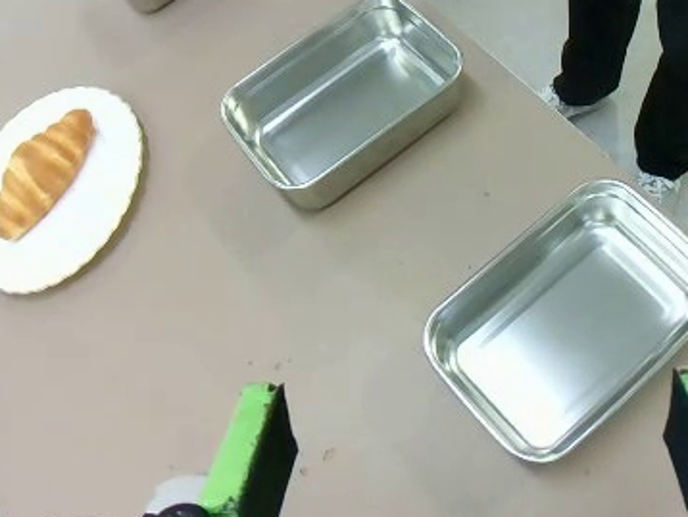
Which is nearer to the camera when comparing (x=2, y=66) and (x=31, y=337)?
(x=31, y=337)

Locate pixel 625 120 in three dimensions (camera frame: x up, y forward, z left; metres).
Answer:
(0.317, 1.491, -0.647)

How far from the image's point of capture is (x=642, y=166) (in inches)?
53.98

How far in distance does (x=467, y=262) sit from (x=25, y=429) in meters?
0.41

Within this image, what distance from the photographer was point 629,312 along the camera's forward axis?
45.7cm

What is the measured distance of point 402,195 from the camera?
0.56 meters

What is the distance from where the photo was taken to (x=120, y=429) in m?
0.54

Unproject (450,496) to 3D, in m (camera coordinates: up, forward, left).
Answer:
(-0.166, 0.460, -0.070)

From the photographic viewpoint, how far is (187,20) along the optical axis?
70.0 cm

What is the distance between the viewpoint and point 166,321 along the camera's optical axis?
56.6 cm

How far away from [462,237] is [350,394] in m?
0.15

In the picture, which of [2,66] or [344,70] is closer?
[344,70]

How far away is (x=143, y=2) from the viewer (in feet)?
2.28

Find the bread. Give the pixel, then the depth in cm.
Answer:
(45, 172), 61.8 cm

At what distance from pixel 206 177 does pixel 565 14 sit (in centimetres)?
140.5

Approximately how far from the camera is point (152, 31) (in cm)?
70.7

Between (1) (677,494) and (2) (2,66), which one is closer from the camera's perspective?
(1) (677,494)

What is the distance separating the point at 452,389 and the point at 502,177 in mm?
189
